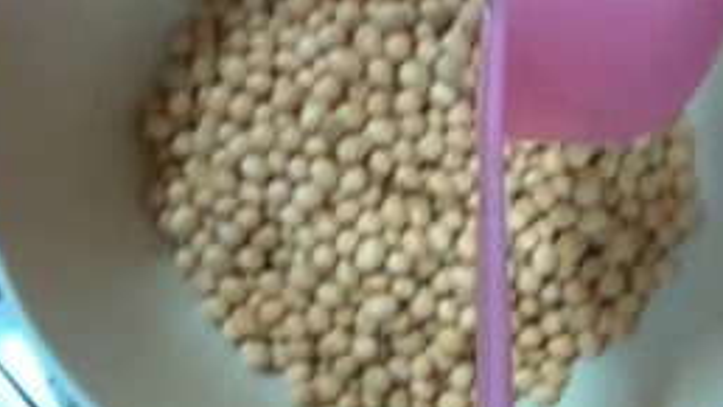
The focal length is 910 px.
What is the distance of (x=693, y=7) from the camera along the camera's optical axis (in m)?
0.12

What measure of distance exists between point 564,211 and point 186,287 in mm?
89

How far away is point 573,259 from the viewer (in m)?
0.21

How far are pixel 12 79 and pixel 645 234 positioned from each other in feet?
0.46

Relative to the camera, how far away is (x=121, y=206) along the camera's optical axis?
0.694ft

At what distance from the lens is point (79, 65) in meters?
0.20

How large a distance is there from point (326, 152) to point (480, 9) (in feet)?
0.17

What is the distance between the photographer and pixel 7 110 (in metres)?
0.18

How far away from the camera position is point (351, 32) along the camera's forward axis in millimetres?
216

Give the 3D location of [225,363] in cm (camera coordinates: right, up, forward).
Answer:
(-2.9, -3.6, 20.8)

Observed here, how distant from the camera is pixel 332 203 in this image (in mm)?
208

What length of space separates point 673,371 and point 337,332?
0.247 ft

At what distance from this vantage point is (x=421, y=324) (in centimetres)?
20.8

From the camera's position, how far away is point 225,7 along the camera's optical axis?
0.748ft

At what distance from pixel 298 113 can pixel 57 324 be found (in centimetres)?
7.1

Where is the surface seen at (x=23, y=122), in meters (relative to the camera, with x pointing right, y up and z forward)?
(-0.064, 0.015, 0.188)

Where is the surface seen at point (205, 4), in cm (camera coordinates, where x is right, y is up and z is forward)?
(-3.6, 4.8, 22.8)

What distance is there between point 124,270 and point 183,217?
20mm
